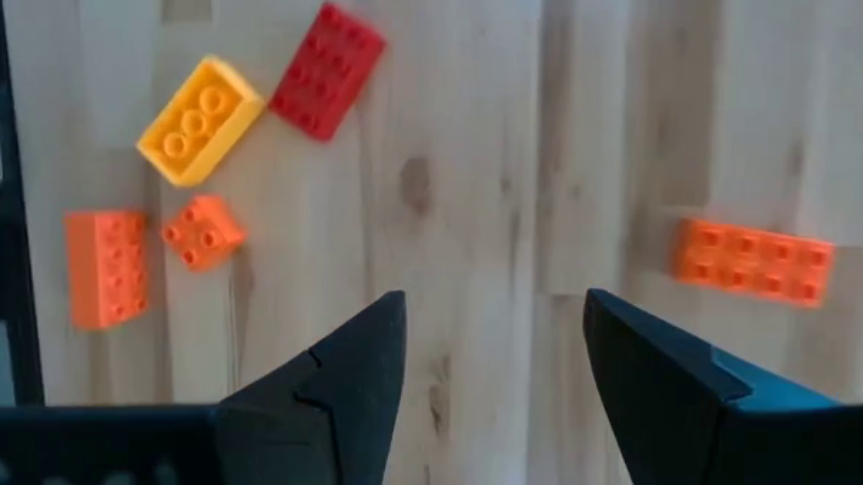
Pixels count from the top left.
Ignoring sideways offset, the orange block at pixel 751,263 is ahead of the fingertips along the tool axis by 10 cm.
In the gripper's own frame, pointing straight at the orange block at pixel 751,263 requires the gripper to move down.
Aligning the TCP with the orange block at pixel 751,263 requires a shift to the right.
